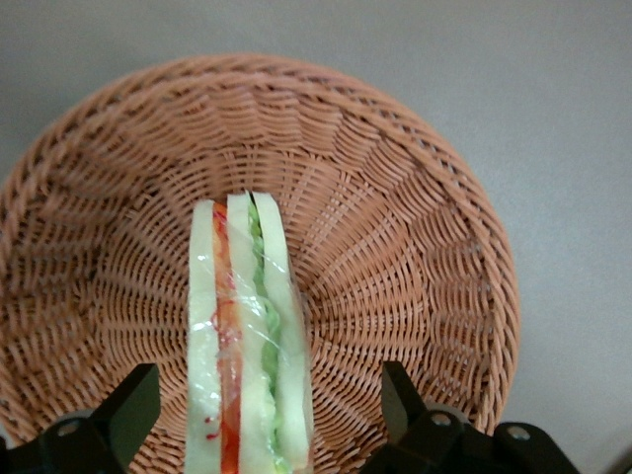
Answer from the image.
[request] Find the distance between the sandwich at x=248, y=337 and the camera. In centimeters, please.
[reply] 16 cm
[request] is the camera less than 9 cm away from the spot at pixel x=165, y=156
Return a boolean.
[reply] false
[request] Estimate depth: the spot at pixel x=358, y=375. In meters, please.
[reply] 0.25 m
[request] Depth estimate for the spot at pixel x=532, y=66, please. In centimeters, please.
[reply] 23 cm
